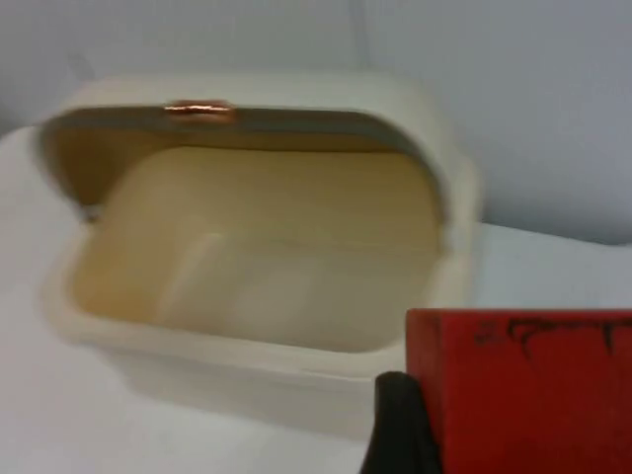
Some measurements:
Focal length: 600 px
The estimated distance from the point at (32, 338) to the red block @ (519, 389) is 654 mm.
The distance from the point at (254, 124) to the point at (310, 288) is 239 mm.
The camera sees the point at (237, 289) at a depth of 637 mm.
